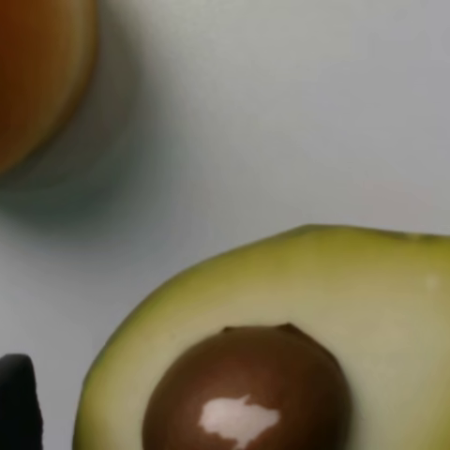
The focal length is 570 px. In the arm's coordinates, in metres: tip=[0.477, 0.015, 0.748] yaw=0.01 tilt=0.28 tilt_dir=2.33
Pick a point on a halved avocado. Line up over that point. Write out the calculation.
Halved avocado: pixel (302, 337)
Spot straight below the gripper: (240, 368)
Offset right in the picture ~ 0.013 m
Offset up in the picture ~ 0.013 m
Picture right, in the arm's axes = (cos(yaw), sin(yaw)) = (cos(0.01), sin(0.01)) = (1.000, 0.010)
Picture up, in the arm's axes = (-sin(yaw), cos(yaw)) = (-0.010, 1.000)
Move = offset right * picture right + offset up * picture up = 0.013 * (1.000, 0.010) + 0.013 * (-0.010, 1.000) = (0.013, 0.013) m
Goal = tip + move = (0.477, 0.015) + (0.013, 0.013) = (0.490, 0.028) m
Distance to move = sqrt(0.013**2 + 0.013**2) = 0.018 m
Lined up already (within 0.02 m)? 0.018 < 0.02, so yes
